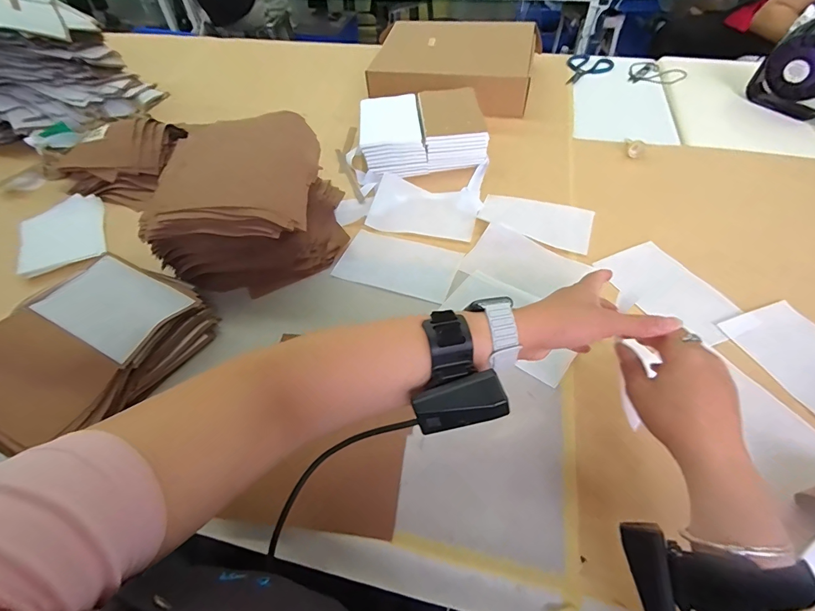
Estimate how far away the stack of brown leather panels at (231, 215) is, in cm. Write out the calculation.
Edges: (139, 235), (349, 236)
Actual size: about 32.5 cm
Size in pixels = sqrt((349 - 139)^2 + (236 - 235)^2) = 210 px
Focal length: about 400 px
Depth = focal length * actual size / size in pixels = 400 * 32.5 / 210 = 61.9 cm
